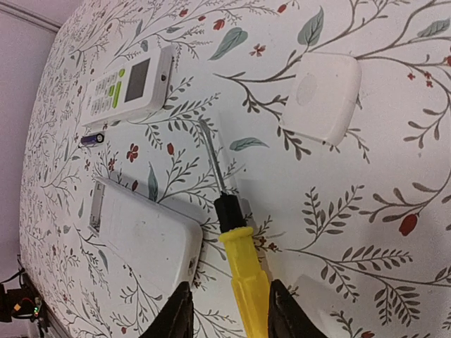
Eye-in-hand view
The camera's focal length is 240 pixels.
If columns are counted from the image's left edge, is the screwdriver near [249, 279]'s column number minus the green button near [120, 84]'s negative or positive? positive
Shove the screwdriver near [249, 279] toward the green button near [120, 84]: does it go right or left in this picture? left
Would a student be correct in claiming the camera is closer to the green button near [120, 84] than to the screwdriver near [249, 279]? no
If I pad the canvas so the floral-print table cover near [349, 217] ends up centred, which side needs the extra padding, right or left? right
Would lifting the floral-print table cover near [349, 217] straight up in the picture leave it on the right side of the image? yes
